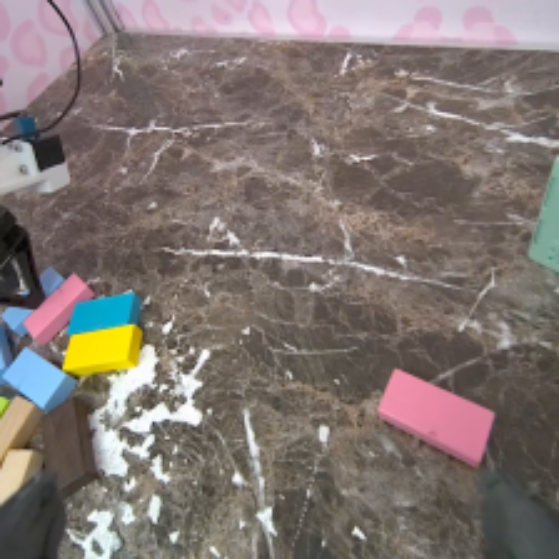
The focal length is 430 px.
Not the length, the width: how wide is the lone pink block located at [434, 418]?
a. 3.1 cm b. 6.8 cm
a. 3.1 cm
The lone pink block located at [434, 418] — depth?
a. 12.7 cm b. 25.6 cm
b. 25.6 cm
